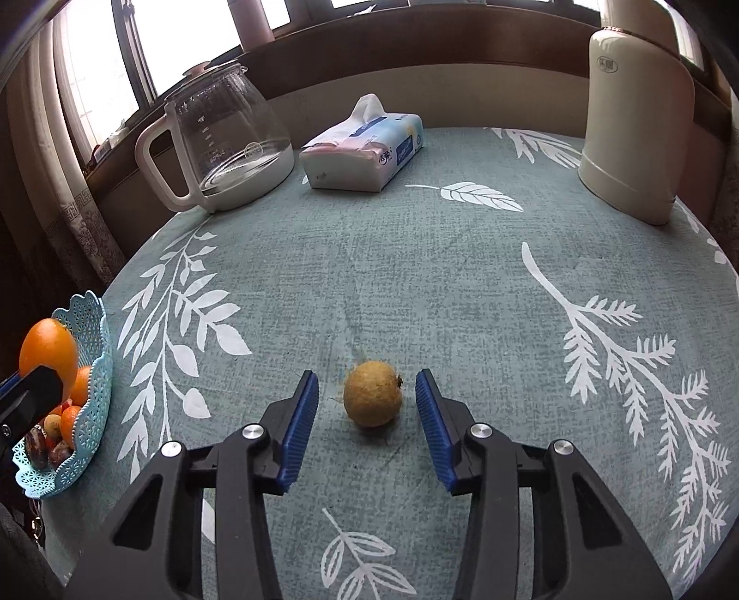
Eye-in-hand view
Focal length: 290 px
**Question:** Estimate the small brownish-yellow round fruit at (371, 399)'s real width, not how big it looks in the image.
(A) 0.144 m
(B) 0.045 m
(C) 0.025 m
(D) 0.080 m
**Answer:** (C)

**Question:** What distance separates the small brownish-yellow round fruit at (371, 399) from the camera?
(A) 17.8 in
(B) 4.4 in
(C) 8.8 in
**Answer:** (B)

